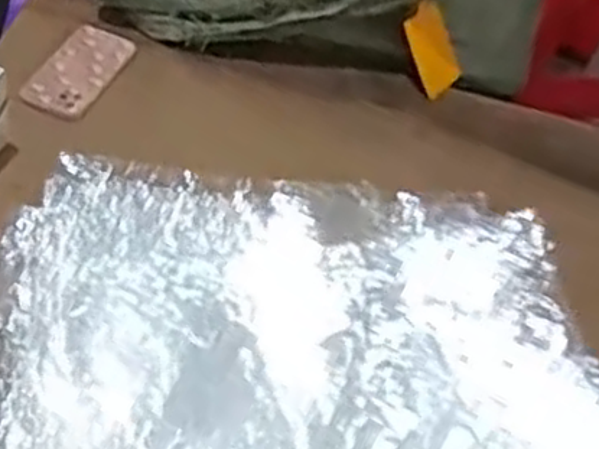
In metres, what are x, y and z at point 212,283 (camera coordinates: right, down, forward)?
(-0.057, 0.038, 0.624)

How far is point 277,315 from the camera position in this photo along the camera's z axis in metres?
0.61

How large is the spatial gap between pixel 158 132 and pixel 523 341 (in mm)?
633

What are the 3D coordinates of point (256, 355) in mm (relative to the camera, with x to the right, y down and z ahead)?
(-28, 81, 600)

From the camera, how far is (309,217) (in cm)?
67.3

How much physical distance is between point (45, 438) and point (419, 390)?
0.22 meters

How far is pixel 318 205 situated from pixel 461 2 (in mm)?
724

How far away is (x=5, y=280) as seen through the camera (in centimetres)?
59.3

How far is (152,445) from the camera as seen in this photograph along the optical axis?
55.4 centimetres

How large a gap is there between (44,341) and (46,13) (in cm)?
80.5

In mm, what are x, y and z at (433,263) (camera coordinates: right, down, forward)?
(82, 24, 634)

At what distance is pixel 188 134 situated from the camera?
115.5 centimetres

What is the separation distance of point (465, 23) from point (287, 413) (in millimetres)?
877

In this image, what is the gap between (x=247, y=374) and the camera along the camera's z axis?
0.59 metres

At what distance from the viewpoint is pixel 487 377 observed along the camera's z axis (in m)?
0.61

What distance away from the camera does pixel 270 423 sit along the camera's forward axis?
0.58 meters

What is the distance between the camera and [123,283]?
61.2 cm
